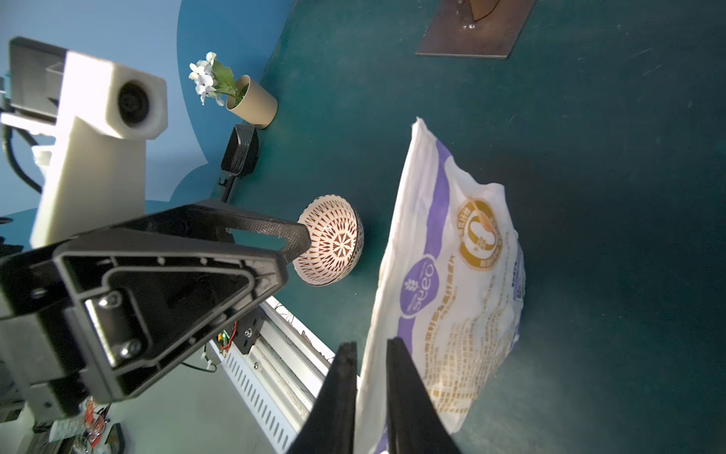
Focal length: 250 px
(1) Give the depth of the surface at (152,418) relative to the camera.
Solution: It's roughly 53.2 centimetres from the lens.
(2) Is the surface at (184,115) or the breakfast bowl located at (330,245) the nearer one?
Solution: The breakfast bowl located at (330,245), by the look of it.
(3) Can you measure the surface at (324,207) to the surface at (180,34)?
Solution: About 56.6 centimetres apart.
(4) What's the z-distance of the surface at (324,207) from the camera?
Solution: It's roughly 36.7 centimetres from the lens.
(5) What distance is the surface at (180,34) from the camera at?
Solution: Depth: 58.3 centimetres.
